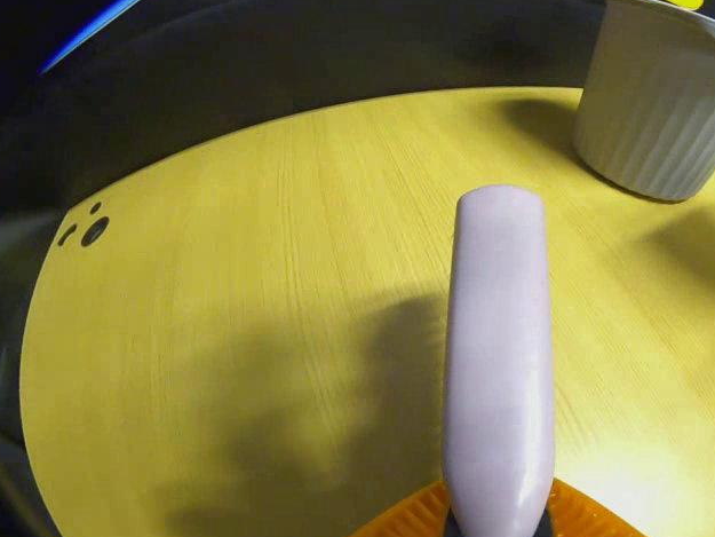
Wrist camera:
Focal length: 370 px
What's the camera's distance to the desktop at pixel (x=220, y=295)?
Roughly 29.3 centimetres.
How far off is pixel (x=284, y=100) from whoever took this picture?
Looks like 43.7 centimetres.
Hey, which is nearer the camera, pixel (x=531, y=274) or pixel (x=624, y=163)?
It looks like pixel (x=531, y=274) is nearer.
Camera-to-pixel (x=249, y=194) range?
Looks like 37.4 centimetres.
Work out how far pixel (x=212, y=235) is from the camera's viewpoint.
I'd say 34.2 centimetres.
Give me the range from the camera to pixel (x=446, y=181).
It's 34.6 centimetres away.
